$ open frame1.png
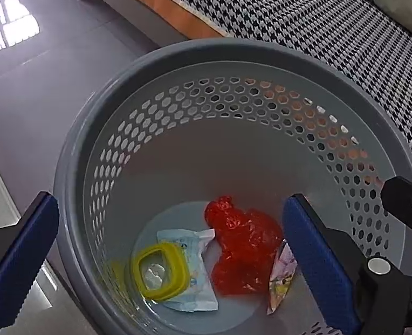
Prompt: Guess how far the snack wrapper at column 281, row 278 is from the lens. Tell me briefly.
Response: Roughly 34.8 cm from the viewpoint.

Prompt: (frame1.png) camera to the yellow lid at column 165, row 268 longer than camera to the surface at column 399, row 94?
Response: no

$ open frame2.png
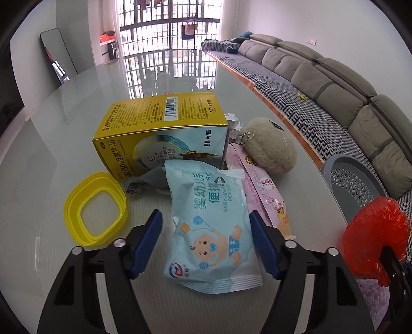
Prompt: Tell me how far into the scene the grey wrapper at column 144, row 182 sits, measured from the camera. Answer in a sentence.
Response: I'd estimate 13.0 cm.

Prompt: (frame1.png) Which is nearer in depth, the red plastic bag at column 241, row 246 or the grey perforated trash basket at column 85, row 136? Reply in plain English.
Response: The grey perforated trash basket, by the look of it.

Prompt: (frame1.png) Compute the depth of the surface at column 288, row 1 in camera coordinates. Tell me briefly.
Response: Depth: 75.7 cm.

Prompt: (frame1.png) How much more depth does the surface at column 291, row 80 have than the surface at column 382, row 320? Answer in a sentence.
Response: It's 21.4 cm farther away.

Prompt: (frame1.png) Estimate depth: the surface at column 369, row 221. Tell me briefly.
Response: Close to 26.6 cm.

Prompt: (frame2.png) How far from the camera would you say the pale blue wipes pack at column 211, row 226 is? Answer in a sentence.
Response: I'd estimate 9.2 cm.

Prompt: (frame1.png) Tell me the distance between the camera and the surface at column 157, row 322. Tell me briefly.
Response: 35.8 cm.

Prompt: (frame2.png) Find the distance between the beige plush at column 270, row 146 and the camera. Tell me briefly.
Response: Around 13.3 cm.

